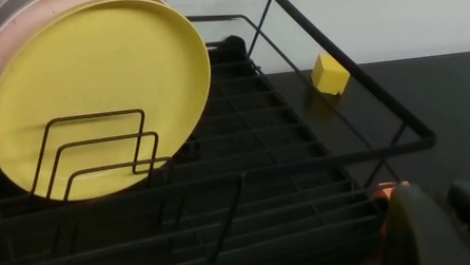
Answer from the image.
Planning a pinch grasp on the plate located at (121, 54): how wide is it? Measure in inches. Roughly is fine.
8
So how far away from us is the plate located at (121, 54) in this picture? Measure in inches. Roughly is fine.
22
